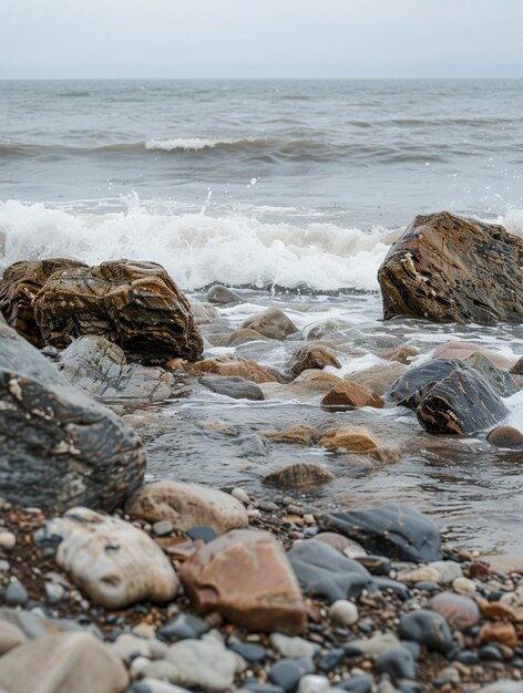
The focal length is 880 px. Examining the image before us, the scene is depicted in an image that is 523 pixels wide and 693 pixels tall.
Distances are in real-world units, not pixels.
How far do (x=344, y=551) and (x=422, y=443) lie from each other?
6.96ft

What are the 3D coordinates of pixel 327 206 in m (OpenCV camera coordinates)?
(1.20, -2.55, 16.05)

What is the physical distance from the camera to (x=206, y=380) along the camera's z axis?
21.4 ft

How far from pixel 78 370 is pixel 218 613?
3.81 metres

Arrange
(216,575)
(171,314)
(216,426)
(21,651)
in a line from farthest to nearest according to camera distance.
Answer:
(171,314), (216,426), (216,575), (21,651)

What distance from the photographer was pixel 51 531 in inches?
117

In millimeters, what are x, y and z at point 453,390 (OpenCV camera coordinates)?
(1271, 289, 5828)

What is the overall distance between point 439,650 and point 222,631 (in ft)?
2.27

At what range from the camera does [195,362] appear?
7.04m

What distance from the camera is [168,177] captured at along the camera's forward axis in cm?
2023

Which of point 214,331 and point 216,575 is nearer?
point 216,575

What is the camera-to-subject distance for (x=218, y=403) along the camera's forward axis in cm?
612

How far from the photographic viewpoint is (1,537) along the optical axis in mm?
2900

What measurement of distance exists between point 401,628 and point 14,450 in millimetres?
1493

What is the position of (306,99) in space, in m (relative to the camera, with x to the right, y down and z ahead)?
(2.36, -13.03, 46.38)

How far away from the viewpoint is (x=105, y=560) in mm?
2797

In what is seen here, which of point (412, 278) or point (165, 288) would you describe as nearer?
point (165, 288)

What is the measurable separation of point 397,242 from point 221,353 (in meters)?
2.65

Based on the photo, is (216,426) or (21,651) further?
(216,426)

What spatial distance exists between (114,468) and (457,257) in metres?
6.55

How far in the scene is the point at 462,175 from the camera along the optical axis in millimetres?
20172

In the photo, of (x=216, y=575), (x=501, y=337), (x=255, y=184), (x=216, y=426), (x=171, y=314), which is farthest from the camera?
(x=255, y=184)

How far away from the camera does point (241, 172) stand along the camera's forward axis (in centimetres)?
2083
